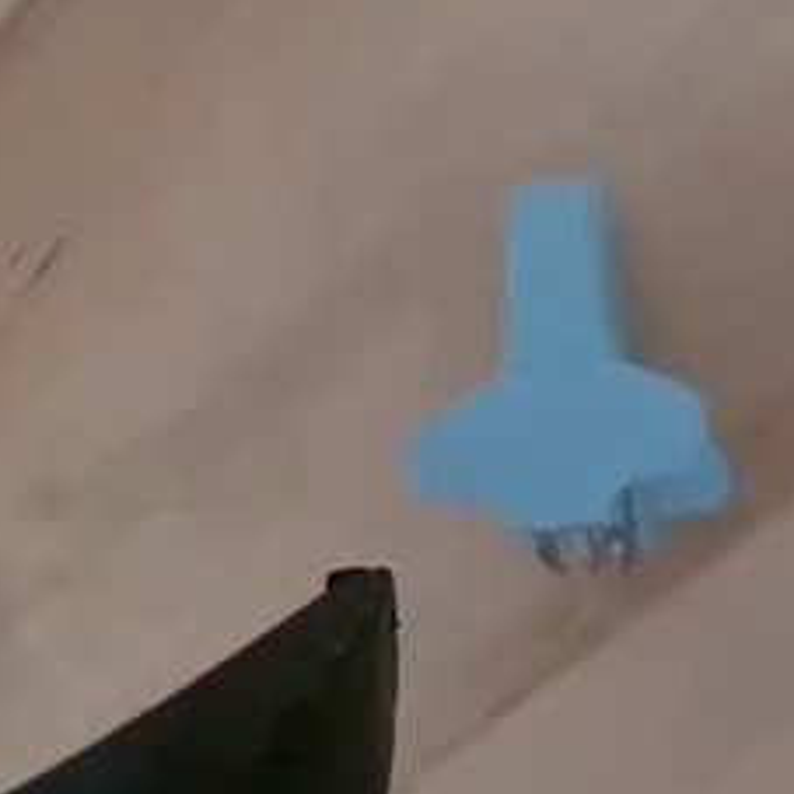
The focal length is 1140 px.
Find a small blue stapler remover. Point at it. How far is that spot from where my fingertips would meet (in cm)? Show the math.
Where the fingertips would meet: at (645, 633), depth ~ 11.0 cm
Small blue stapler remover: at (568, 393), depth ~ 12.9 cm
Forward = object depth - fingertip depth = 12.9 - 11.0 = 1.9 cm
Right of the fingertips ~ -0.7 cm
Down from the fingertips ~ -2.4 cm
Distance = sqrt(forward**2 + right**2 + down**2) = sqrt(1.9**2 + (-0.7)**2 + (-2.4)**2) = 3.1 cm
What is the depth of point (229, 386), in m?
0.186
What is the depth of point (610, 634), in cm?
18.6
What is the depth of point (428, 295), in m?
0.177
